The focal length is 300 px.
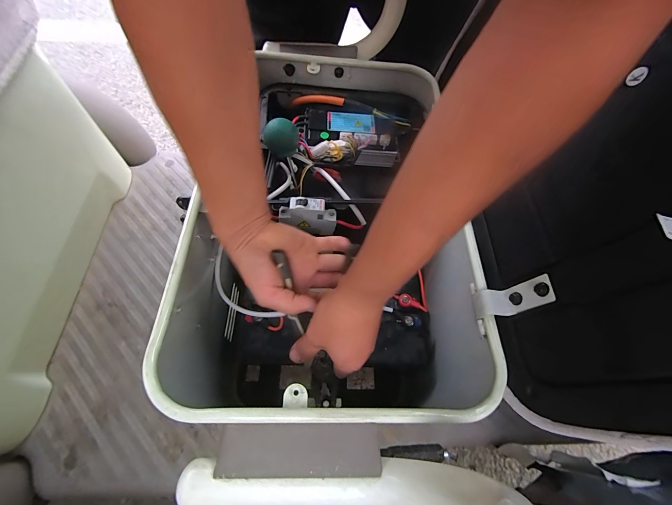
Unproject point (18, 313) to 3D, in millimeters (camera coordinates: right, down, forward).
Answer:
(-476, 92, 452)

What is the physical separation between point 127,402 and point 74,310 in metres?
0.216

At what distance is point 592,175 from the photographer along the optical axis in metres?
0.241

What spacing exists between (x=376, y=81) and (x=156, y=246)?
0.547 meters

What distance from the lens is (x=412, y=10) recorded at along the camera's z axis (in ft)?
1.462

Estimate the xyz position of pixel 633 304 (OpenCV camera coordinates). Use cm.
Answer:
(20.0, 3.5, 19.9)

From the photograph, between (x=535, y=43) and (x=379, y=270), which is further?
(x=379, y=270)

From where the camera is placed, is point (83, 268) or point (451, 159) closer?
point (451, 159)

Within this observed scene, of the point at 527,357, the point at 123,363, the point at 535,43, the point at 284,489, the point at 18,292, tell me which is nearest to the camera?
the point at 535,43

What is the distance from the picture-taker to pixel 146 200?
0.699 meters

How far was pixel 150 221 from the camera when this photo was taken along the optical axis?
26.74 inches

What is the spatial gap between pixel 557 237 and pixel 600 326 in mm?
79

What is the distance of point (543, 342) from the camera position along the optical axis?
255mm

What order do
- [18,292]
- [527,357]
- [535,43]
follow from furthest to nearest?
1. [18,292]
2. [527,357]
3. [535,43]

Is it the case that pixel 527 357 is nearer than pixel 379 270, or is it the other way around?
pixel 379 270

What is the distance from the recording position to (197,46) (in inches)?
8.62

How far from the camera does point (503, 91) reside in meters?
0.178

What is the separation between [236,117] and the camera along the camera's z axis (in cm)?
25.4

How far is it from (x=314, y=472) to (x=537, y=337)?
216 mm

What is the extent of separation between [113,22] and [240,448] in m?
2.265

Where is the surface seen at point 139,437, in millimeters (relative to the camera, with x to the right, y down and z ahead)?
(-325, 306, 496)

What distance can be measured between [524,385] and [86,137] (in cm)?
78.5

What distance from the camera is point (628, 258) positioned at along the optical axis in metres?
0.208
